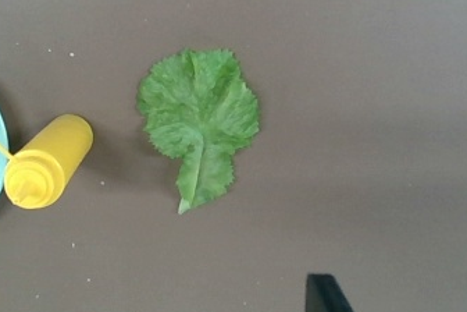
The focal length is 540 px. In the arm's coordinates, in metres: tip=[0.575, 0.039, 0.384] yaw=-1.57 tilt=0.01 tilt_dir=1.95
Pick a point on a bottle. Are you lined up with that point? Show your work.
Bottle: at (50, 160)
Spot straight below the gripper: (178, 104)
Offset right in the image ≈ -0.095 m
Offset up in the image ≈ -0.024 m
Image right, in the arm's axes = (cos(yaw), sin(yaw)) = (cos(-1.57), sin(-1.57)) = (0.001, -1.000)
Image up, in the arm's axes = (-sin(yaw), cos(yaw)) = (1.000, 0.001)
Move = offset right * image right + offset up * image up = -0.095 * (0.001, -1.000) + (-0.024) * (1.000, 0.001) = (-0.024, 0.095) m
New position = tip + move = (0.575, 0.039) + (-0.024, 0.095) = (0.551, 0.134) m
Distance to move = sqrt((-0.024)^2 + 0.095^2) = 0.098 m
Lined up (within 0.02 m)? 0.098 >= 0.02, so no
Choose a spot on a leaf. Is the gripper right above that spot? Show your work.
Leaf: at (199, 116)
Spot straight below the gripper: (178, 104)
Offset right in the image ≈ 0.021 m
Offset up in the image ≈ -0.012 m
Image right, in the arm's axes = (cos(yaw), sin(yaw)) = (cos(-1.57), sin(-1.57)) = (0.001, -1.000)
Image up, in the arm's axes = (-sin(yaw), cos(yaw)) = (1.000, 0.001)
Move = offset right * image right + offset up * image up = 0.021 * (0.001, -1.000) + (-0.012) * (1.000, 0.001) = (-0.012, -0.021) m
New position = tip + move = (0.575, 0.039) + (-0.012, -0.021) = (0.563, 0.018) m
Distance to move = sqrt((-0.012)^2 + (-0.021)^2) = 0.024 m
Lined up (within 0.02 m)? 0.024 >= 0.02, so no
